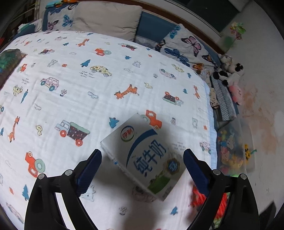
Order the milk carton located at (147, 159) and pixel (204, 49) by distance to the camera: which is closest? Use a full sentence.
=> Out of the milk carton located at (147, 159) and pixel (204, 49), closest to the camera is the milk carton located at (147, 159).
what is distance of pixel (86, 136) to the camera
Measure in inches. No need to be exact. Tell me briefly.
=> Pixel (86, 136) is at a depth of 6 in.
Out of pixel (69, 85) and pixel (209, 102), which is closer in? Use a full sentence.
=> Between pixel (69, 85) and pixel (209, 102), the one closer to the camera is pixel (69, 85).
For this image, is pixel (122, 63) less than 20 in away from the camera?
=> yes
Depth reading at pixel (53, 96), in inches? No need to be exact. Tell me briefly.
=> Measured from the camera, pixel (53, 96) is 6 in away.
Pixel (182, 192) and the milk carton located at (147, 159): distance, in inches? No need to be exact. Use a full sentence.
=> The segment joining pixel (182, 192) and the milk carton located at (147, 159) has a length of 5 in.
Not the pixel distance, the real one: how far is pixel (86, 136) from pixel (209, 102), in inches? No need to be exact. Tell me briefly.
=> distance from pixel (86, 136) to pixel (209, 102) is roughly 14 in
